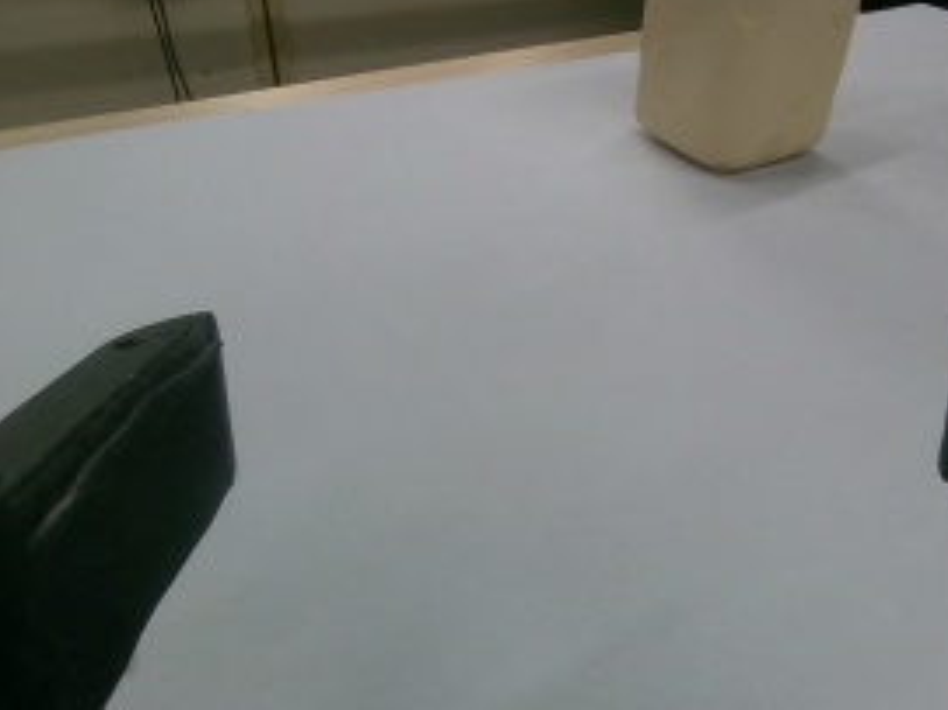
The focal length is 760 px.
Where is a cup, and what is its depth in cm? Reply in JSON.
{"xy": [746, 36], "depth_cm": 33.3}
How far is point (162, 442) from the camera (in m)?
0.076
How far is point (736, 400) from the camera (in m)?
0.243
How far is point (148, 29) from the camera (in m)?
1.339
